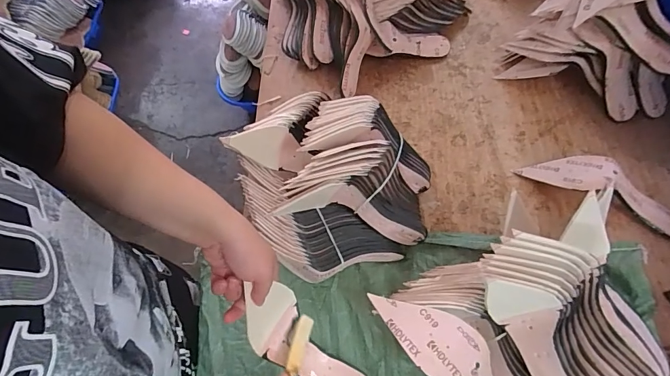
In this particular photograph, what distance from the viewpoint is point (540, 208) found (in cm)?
65.4

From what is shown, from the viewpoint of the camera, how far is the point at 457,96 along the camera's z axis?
0.771 metres

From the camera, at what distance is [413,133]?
0.743 metres

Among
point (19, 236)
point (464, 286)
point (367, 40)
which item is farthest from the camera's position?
point (367, 40)

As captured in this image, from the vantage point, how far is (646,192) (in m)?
0.655

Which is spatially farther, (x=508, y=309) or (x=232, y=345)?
(x=232, y=345)

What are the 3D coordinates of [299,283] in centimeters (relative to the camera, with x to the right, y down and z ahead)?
(-5.8, 15.2, 62.0)

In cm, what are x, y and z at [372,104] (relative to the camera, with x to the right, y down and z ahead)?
(6.0, -13.5, 62.4)

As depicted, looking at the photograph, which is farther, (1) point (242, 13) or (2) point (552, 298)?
(1) point (242, 13)

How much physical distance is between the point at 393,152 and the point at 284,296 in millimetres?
256

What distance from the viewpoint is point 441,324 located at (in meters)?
0.488

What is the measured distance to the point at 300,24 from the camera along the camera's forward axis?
0.826 meters

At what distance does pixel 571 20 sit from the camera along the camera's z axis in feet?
2.137

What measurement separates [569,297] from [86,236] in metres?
0.485

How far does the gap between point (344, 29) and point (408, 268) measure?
45.9 cm

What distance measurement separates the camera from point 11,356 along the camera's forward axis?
18.7 cm

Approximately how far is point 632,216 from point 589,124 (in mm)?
181

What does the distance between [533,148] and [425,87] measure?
0.778 feet

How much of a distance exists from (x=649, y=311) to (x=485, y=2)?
687 mm

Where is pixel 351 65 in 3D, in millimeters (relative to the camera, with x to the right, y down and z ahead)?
(31, -239, 757)

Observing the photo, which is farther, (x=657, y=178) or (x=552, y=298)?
(x=657, y=178)

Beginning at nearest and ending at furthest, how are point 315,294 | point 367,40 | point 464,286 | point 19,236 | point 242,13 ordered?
point 19,236
point 464,286
point 315,294
point 367,40
point 242,13

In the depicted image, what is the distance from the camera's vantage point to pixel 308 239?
22.88 inches
